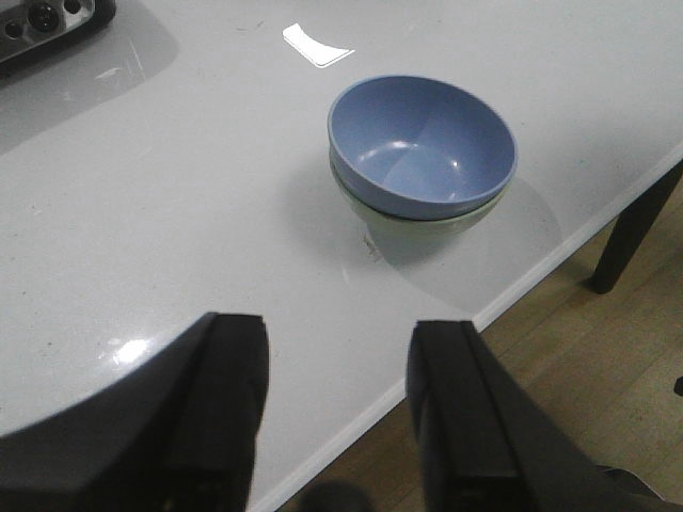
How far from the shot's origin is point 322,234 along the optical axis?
0.41 meters

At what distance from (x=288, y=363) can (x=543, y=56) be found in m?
0.38

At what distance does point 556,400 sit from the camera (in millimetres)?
1096

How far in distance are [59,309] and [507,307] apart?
0.32 metres

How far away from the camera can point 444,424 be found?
84 millimetres

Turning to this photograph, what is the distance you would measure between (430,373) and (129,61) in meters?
0.54

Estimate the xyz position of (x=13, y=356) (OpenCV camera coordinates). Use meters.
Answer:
(-0.225, 0.085, 0.361)

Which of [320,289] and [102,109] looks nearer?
[320,289]

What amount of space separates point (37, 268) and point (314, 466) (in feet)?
0.85

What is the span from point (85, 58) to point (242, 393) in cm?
56.1

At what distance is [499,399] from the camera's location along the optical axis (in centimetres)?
8.7

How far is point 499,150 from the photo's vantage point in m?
0.37

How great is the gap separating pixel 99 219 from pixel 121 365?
13.2cm

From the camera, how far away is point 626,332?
1.17m

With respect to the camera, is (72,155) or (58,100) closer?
(72,155)

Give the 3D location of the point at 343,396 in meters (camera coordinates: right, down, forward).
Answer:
(0.000, 0.105, 0.335)

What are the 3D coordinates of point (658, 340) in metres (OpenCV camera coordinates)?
(0.696, 0.239, 1.160)

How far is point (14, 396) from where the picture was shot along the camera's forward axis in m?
0.34

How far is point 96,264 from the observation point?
40.1 centimetres

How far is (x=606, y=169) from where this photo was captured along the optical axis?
16.93 inches

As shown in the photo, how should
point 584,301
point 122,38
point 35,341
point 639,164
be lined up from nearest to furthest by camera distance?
point 35,341, point 639,164, point 122,38, point 584,301

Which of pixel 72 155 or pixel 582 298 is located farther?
pixel 582 298

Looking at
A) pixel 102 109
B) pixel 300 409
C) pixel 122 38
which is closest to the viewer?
pixel 300 409
